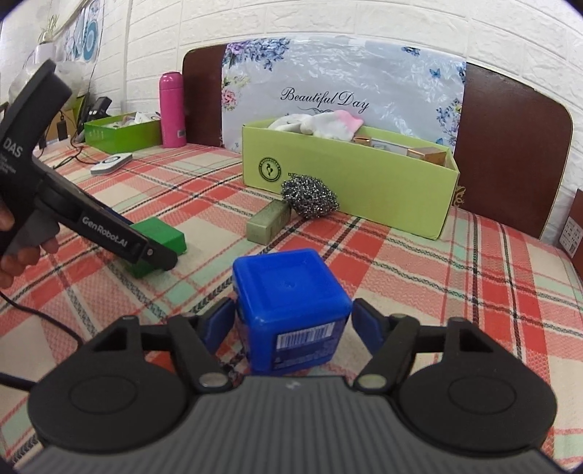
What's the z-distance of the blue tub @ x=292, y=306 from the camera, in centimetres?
It's about 11.3cm away.
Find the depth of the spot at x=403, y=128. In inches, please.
The camera is 15.4in from the spot at x=403, y=128.
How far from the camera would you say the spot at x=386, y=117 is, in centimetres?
39.8cm.
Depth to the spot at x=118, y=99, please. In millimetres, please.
Looks like 790mm.
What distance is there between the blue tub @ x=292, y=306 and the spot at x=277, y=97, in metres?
The distance is about 0.474m.
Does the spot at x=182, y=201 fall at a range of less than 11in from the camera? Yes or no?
no
